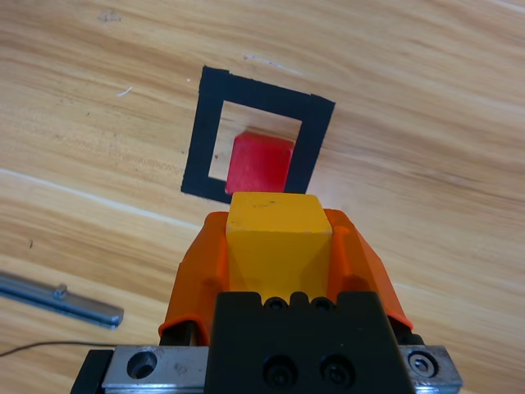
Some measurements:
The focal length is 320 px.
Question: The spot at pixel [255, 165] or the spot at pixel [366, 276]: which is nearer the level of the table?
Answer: The spot at pixel [255, 165]

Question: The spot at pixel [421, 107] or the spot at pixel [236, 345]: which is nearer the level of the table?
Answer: The spot at pixel [421, 107]

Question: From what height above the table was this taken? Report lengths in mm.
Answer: 255 mm

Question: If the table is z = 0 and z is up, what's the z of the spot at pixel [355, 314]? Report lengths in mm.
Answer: 190 mm

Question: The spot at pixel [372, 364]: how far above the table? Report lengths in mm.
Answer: 203 mm

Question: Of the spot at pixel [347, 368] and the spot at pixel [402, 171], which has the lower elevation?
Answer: The spot at pixel [402, 171]

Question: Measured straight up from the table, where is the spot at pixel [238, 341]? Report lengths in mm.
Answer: 201 mm

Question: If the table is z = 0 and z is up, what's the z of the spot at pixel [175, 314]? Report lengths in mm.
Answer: 184 mm

